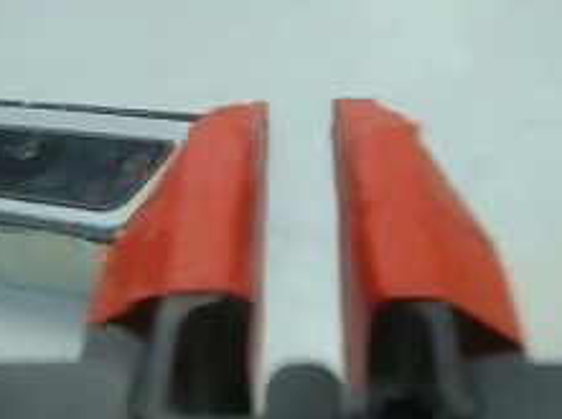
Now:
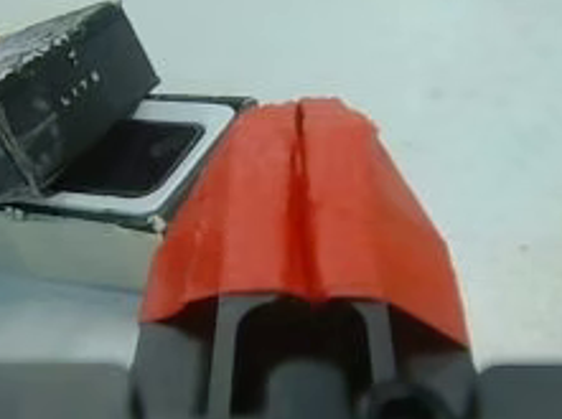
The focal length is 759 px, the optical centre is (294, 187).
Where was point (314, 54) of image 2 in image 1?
[303, 70]
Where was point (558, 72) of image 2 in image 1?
[542, 95]
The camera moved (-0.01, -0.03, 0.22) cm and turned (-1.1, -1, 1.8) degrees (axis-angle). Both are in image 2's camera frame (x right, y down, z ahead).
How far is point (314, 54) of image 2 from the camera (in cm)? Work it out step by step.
Same point in image 1: (303, 70)
Lens distortion: small
With the camera's turn undone = (303, 70) rotated by (1.1, 1, -1.8) degrees = (312, 55)
Shift in x = 312 − 314 = -2 px, too small to triangulate
Depth ≈ 24.9 cm
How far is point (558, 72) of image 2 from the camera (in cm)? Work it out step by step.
Same point in image 1: (542, 95)
Lens distortion: small
With the camera's turn undone = (542, 95) rotated by (1.1, 1, -1.8) degrees = (554, 72)
Shift in x = 554 − 558 = -4 px, too small to triangulate
Depth ≈ 20.7 cm
